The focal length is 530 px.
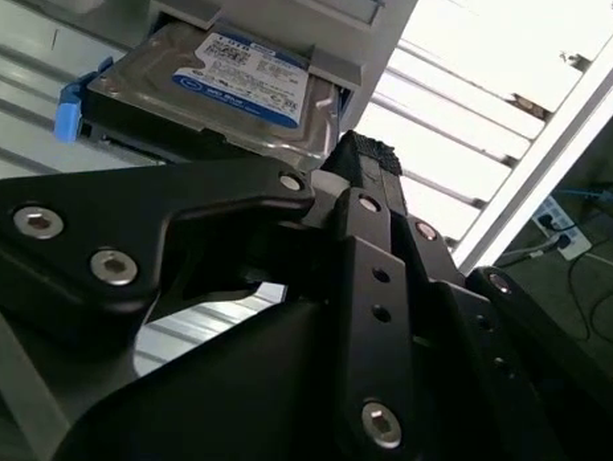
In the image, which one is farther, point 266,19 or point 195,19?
point 266,19

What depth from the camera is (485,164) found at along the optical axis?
37.3cm

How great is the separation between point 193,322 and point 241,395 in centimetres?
42.6

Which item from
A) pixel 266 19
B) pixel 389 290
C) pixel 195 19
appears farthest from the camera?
pixel 266 19

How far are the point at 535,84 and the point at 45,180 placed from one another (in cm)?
33.1

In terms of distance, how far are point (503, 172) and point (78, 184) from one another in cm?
34.4

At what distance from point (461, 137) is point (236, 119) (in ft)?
0.66

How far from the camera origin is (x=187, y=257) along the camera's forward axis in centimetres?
9.8

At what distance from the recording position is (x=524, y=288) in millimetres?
1477

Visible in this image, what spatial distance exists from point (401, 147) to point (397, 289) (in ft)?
0.95

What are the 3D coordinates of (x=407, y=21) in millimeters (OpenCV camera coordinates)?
(62, -128, 313)

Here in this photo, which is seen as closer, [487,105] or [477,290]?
[477,290]

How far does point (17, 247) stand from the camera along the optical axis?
0.07 m

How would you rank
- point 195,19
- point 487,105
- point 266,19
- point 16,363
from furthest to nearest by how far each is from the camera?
point 487,105 → point 266,19 → point 195,19 → point 16,363

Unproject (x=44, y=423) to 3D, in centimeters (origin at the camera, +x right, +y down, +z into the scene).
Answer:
(-3.2, 2.4, 6.7)

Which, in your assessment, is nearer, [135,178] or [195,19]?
[135,178]

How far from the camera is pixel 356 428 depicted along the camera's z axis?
63mm

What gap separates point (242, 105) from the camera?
9.20 inches

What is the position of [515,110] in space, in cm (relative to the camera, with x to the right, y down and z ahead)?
(14.3, -8.2, 34.9)

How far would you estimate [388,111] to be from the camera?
14.00 inches

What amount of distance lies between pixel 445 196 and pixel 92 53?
0.27 m

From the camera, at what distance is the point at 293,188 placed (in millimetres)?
111

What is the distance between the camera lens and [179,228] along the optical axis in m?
0.09
